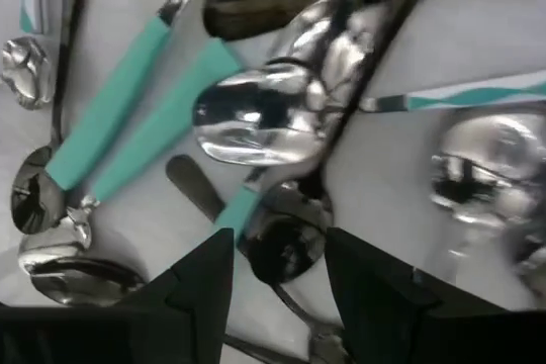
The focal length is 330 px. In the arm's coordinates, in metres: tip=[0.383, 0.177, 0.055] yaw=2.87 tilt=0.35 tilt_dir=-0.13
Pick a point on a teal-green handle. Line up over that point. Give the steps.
Teal-green handle: pixel (107, 112)
Going straight down, the gripper lands at: (303, 191)
Error right in the image ≈ -0.096 m
Error up in the image ≈ 0.029 m
Image right, in the arm's axes = (cos(yaw), sin(yaw)) = (cos(2.87), sin(2.87)) = (-0.963, 0.268)
Image up, in the arm's axes = (-sin(yaw), cos(yaw)) = (-0.268, -0.963)
Move = error right · image right + error up · image up = -0.096 · (-0.963, 0.268) + 0.029 · (-0.268, -0.963) = (0.085, -0.054) m
New position = tip + move = (0.383, 0.177) + (0.085, -0.054) = (0.468, 0.123) m
Length of the move = √(0.085² + (-0.054)²) = 0.101 m
Lined up before moving (within 0.02 m)? 0.101 ≥ 0.02, so no
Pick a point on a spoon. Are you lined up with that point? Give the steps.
Spoon: pixel (495, 156)
Going straight down, the gripper lands at: (303, 191)
Error right in the image ≈ 0.070 m
Error up in the image ≈ 0.022 m
Image right, in the arm's axes = (cos(yaw), sin(yaw)) = (cos(2.87), sin(2.87)) = (-0.963, 0.268)
Image up, in the arm's axes = (-sin(yaw), cos(yaw)) = (-0.268, -0.963)
Move = error right · image right + error up · image up = 0.070 · (-0.963, 0.268) + 0.022 · (-0.268, -0.963) = (-0.073, -0.002) m
New position = tip + move = (0.383, 0.177) + (-0.073, -0.002) = (0.310, 0.175) m
Length of the move = √((-0.073)² + (-0.002)²) = 0.073 m
Lined up (within 0.02 m)? 0.073 ≥ 0.02, so no
